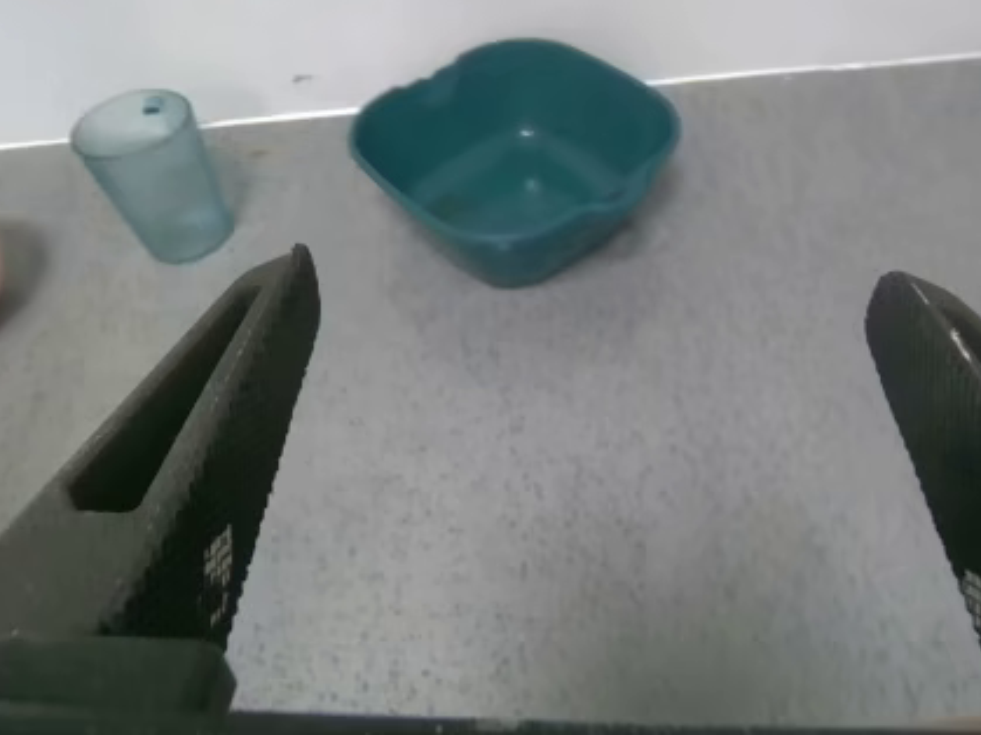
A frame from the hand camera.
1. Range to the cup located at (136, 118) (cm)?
Close to 57.4 cm.
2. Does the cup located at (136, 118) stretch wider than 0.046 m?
yes
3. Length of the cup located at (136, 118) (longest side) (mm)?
It's 128 mm long.
